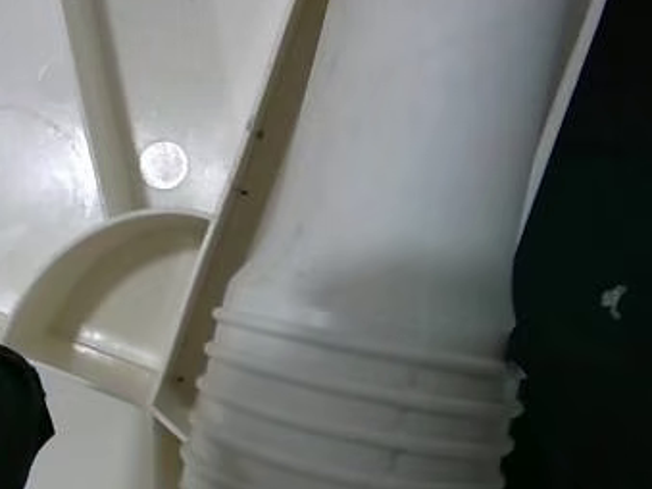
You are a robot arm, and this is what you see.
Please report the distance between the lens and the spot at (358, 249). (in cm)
about 11.4 centimetres
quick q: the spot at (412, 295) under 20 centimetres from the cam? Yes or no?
yes
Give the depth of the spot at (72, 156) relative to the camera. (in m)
about 0.161 metres
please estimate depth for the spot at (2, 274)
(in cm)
about 16.2 centimetres
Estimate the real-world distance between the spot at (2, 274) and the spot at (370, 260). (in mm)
about 91 millimetres
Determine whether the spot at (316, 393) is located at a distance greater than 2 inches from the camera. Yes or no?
yes
